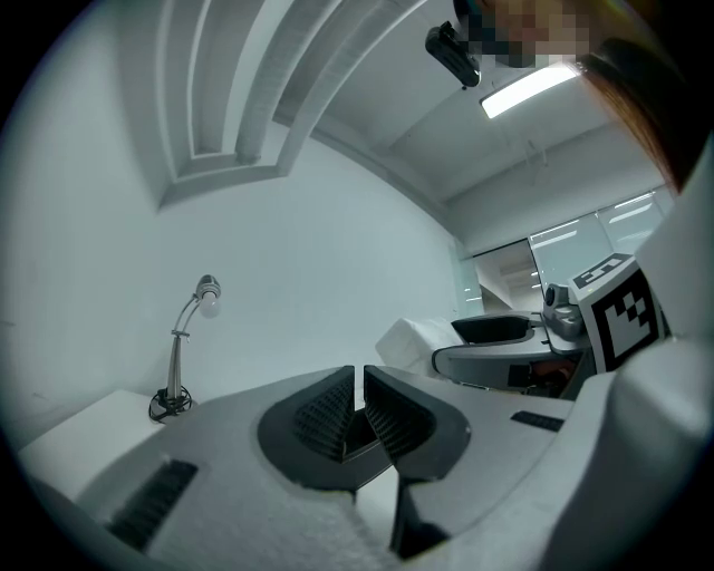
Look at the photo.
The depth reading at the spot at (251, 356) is 54.5 cm.
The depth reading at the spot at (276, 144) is 82.0 cm.
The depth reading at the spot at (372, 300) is 96.4 cm.
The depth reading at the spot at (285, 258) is 71.9 cm.
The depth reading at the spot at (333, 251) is 88.4 cm.
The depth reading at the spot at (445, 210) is 271.7 cm.
